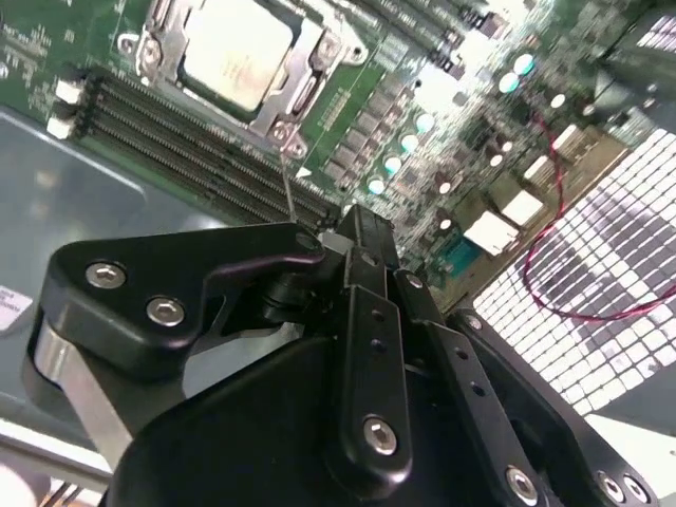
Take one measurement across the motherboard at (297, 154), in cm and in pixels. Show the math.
Real span ~ 26.3 cm
Edges: (96, 154), (627, 154)
Span in pixels = 627 - 96 = 531 px
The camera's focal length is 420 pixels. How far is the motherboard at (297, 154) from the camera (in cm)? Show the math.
Distance = focal length * real span / span in pixels = 420 * 26.3 / 531 = 20.8 cm
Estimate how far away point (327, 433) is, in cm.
6.6
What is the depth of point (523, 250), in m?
0.208
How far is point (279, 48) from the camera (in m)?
0.190
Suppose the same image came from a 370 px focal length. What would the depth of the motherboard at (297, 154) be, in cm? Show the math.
Distance = focal length * real span / span in pixels = 370 * 26.3 / 531 = 18.3 cm
